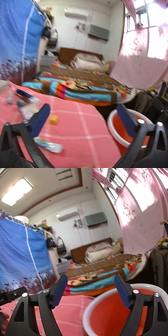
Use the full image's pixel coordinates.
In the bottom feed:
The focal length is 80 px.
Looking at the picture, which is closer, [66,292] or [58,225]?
[66,292]

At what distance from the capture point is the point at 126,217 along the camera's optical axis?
4.196 feet

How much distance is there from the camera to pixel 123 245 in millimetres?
1877

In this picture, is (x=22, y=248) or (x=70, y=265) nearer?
(x=22, y=248)

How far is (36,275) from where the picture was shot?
115.8 cm

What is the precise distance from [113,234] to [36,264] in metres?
2.244

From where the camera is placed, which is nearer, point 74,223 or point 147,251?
point 147,251

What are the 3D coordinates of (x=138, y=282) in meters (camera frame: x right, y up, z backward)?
(0.441, -0.248, -0.505)

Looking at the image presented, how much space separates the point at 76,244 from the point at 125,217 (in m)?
1.800

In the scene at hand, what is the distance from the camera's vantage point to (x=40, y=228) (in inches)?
70.59

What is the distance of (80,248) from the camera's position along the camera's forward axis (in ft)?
8.415

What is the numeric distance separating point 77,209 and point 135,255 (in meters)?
2.393

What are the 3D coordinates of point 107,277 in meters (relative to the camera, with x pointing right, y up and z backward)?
(0.184, -0.204, -0.593)

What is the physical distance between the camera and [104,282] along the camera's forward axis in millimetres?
569

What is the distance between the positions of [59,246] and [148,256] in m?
2.552

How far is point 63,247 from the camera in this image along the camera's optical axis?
263.1 centimetres

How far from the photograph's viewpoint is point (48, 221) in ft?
9.216
